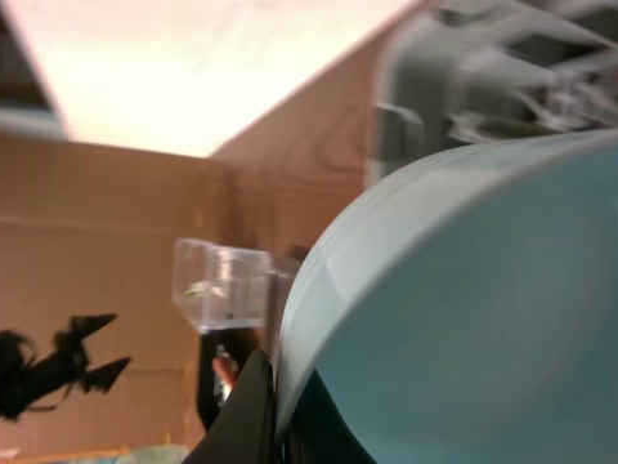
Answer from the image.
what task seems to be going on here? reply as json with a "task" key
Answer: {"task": "picking up or moving a pale blue bowl"}
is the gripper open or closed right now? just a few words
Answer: looks closed on a rim
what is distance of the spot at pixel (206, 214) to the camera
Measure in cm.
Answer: 107.6
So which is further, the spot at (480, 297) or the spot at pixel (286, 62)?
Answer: spot at pixel (286, 62)
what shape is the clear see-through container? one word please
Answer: boxy
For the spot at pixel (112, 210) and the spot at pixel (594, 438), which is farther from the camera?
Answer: spot at pixel (112, 210)
